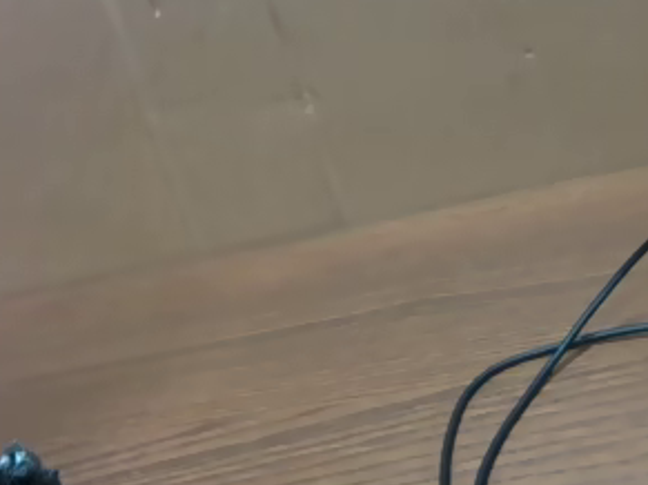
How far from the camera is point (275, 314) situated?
559mm

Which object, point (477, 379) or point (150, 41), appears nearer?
point (477, 379)

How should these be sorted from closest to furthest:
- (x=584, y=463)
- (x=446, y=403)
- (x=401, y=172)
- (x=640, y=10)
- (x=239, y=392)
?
(x=584, y=463) < (x=446, y=403) < (x=239, y=392) < (x=640, y=10) < (x=401, y=172)

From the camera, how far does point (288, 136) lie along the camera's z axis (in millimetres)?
643

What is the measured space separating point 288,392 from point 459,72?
295 millimetres

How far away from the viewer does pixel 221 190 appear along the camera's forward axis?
682mm

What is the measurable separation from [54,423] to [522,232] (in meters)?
0.36

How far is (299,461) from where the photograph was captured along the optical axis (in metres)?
0.40

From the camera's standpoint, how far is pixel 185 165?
2.227 ft

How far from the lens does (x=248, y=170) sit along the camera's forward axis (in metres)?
0.67

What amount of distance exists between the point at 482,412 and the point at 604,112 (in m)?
0.31

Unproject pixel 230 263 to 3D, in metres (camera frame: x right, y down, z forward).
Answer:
(-0.082, 0.019, 0.678)

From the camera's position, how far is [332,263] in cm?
60.6

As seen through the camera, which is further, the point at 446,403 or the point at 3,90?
the point at 3,90

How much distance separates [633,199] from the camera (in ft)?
1.74

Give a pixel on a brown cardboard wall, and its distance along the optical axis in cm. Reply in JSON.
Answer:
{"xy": [384, 10], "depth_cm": 57.5}

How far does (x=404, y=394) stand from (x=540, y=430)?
8.9cm

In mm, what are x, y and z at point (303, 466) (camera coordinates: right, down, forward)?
(-9, 119, 393)
